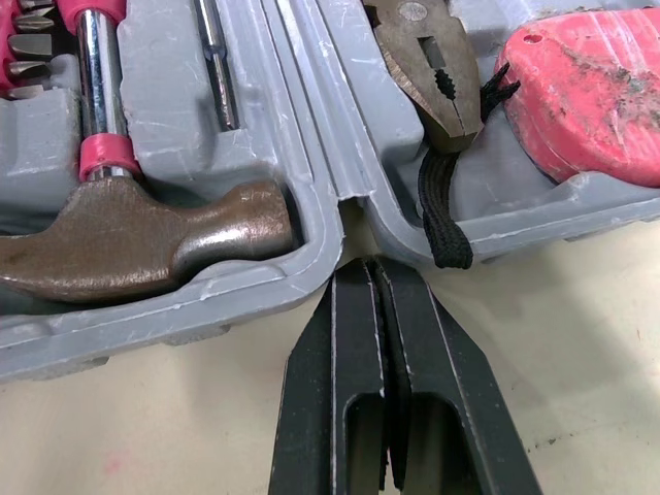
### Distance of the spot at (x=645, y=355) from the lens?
10.2 cm

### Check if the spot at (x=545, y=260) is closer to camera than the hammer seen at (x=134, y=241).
no

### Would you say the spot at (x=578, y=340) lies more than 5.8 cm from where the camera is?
yes

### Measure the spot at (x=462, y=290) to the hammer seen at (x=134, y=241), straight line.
7.7 cm

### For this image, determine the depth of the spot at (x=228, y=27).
10.8 cm

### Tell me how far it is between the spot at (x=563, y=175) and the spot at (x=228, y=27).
9.9 cm

